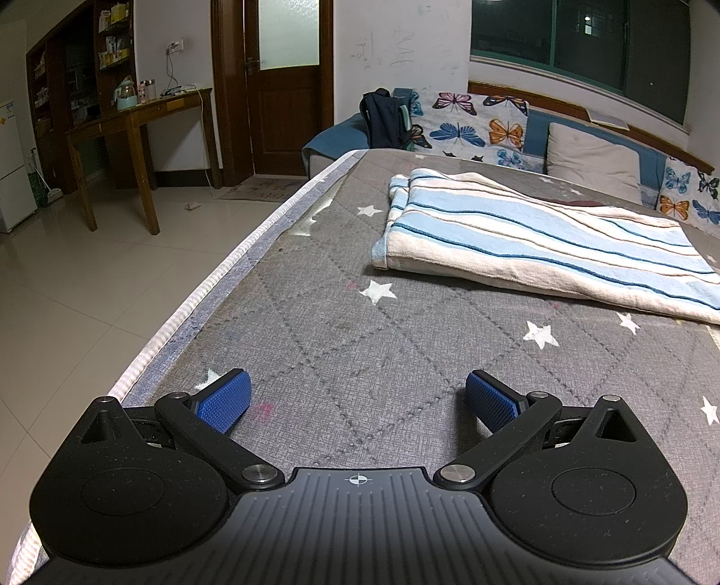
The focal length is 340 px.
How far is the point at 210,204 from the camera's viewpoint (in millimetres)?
2037

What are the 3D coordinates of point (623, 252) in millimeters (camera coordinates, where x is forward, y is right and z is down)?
(256, 262, -43)

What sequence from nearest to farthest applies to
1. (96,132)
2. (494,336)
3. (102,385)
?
(494,336) < (102,385) < (96,132)

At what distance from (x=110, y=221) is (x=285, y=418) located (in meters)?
2.65

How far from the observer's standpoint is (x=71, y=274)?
4.674ft

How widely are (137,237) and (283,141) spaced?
124.2 centimetres

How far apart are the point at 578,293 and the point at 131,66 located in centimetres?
319.6

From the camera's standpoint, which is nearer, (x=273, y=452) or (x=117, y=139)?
(x=273, y=452)

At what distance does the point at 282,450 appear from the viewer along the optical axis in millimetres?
133

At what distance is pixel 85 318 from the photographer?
1146 mm

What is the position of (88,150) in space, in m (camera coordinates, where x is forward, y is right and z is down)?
(2.474, -2.917, -1.562)

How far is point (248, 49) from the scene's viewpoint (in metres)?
1.89

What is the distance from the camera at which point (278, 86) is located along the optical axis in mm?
2015

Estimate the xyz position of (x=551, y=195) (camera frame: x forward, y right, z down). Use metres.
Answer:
(0.393, 0.264, -0.139)

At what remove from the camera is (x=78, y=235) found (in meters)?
1.83

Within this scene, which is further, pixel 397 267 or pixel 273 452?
pixel 397 267

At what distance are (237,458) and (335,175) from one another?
0.40 metres

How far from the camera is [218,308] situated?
0.21 metres

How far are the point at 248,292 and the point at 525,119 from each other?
1.74m

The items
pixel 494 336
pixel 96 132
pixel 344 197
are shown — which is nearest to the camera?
pixel 494 336

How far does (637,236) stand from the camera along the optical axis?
0.29 meters

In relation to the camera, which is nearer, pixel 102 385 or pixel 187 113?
pixel 102 385

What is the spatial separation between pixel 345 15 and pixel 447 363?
2.10 m
